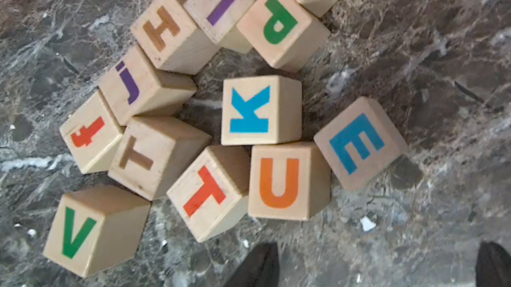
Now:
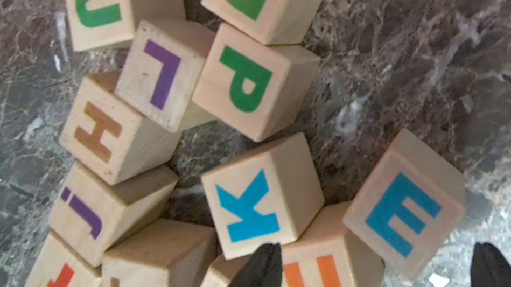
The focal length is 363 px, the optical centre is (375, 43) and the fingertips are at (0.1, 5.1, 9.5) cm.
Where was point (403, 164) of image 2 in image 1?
[367, 108]
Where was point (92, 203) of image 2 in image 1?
[137, 77]
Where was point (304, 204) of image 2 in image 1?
[288, 126]
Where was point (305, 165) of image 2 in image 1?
[296, 102]
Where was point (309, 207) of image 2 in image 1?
[291, 131]
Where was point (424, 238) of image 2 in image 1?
[366, 163]
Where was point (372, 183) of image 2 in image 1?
[342, 116]
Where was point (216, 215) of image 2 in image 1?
[225, 110]
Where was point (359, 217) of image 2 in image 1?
[326, 137]
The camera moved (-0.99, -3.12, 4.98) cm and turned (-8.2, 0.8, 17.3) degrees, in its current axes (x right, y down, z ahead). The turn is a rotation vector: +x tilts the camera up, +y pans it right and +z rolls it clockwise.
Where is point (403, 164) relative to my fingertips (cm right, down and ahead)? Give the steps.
Same point in image 1: (367, 108)
Lens distortion: small
Corrected for the turn = (367, 108) rotated by (8.2, -0.8, -17.3) degrees = (374, 56)
Parallax in y = 56 - 164 = -108 px
Pixels from centre = 56 - 43 = 13 px
Depth = (focal length * move down - pixels from centre * move ahead) / parallax = (363 * (-3.12) - 13 * 4.98) / (-108) = (-1132.56 - 64.74) / (-108) = -1197.3 / (-108) = 11.1 cm
Right of the camera: about 0.8 cm
Down from the camera: about 3.4 cm
From the fingertips = (right, down, depth) - fingertips = (0.8, 3.4, 11.1) - (0.1, 5.1, 9.5) = (0.7, -1.7, 1.6) cm
Between the fingers? no
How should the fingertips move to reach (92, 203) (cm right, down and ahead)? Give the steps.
Same point in image 1: (137, 77)
Lens distortion: small, but non-square pixels can throw off triangulation
Depth by eye: about 14.1 cm
Right of the camera: about -11.0 cm
Down from the camera: about 5.8 cm
From the fingertips = (right, down, depth) - fingertips = (-11.0, 5.8, 14.1) - (0.1, 5.1, 9.5) = (-11.1, 0.7, 4.6) cm
Between the fingers? no
